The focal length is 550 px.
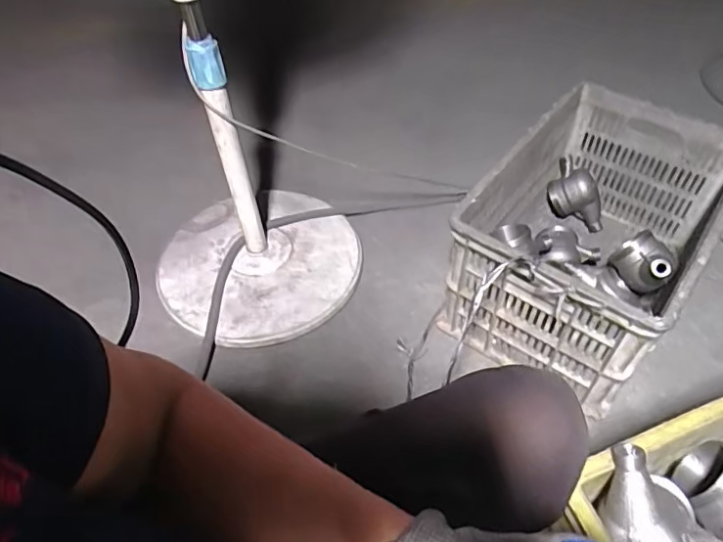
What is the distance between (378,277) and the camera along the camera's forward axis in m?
1.03

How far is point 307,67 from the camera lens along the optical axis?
143.5 centimetres

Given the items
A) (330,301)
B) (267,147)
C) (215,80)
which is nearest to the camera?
(215,80)

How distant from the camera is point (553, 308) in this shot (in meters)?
0.75

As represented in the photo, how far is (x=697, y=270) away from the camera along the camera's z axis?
2.240 feet

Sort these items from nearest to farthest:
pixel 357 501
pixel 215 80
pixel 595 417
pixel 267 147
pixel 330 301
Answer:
pixel 357 501
pixel 215 80
pixel 595 417
pixel 330 301
pixel 267 147

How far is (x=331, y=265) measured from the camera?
1.03m

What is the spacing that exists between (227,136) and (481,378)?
1.905 feet

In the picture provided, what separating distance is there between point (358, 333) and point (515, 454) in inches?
23.15

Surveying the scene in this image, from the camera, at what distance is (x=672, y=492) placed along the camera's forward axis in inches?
20.00

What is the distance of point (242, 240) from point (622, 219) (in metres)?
0.76

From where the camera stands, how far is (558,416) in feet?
1.25

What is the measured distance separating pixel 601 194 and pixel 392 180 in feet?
1.39

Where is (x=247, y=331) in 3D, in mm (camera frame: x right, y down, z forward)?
(-197, 103, 944)

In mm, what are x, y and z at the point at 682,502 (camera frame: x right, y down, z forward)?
(299, 216, 499)

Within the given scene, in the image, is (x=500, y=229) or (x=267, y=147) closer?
(x=500, y=229)

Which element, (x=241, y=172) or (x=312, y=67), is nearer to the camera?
(x=241, y=172)

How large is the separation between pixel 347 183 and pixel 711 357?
750mm

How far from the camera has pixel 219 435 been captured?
0.968 feet

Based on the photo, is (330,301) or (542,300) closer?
(542,300)

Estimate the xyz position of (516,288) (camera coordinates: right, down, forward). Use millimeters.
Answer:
(222, 25, 778)

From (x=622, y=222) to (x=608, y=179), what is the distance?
0.09m

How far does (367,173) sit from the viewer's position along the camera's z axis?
114.8cm
